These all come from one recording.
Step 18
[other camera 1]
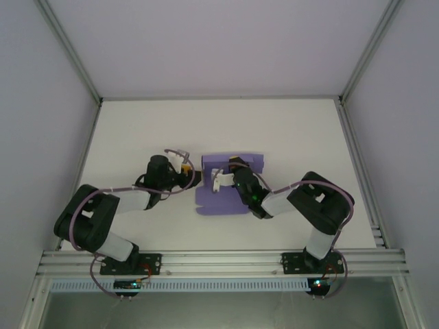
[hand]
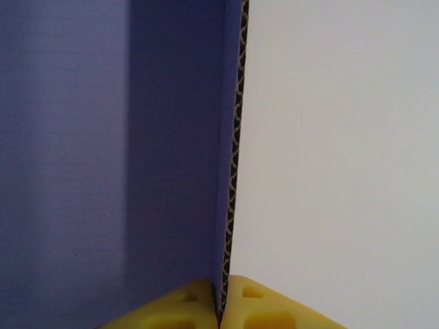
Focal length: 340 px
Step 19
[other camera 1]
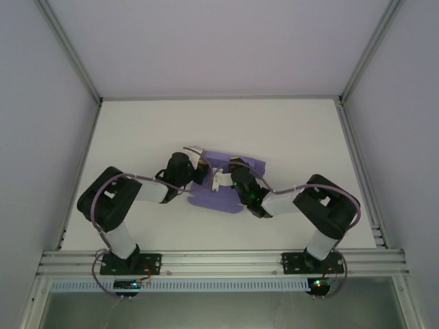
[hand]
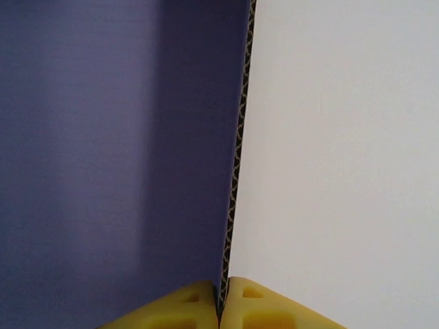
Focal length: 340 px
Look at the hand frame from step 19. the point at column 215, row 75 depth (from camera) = 11.5cm
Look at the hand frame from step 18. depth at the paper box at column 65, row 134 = 9.2cm
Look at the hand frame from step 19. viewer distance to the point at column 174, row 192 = 11.6cm
